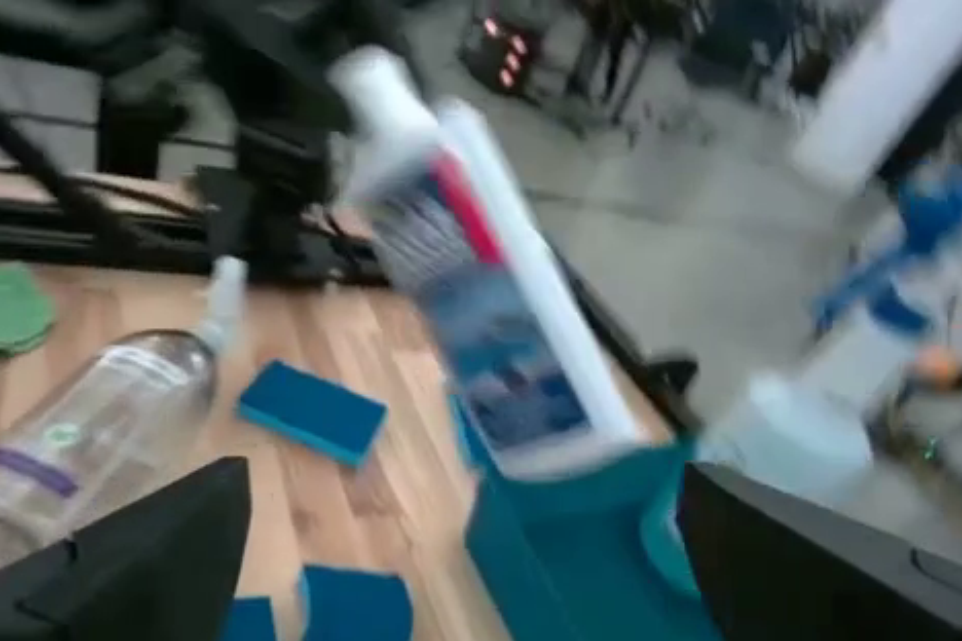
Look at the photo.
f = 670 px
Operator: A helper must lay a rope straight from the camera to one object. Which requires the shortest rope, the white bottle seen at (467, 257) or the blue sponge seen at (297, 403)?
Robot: the white bottle
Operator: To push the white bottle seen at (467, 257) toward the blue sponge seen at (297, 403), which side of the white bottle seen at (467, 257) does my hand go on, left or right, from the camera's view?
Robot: right
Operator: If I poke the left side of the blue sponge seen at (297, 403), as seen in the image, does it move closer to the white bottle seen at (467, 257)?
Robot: yes
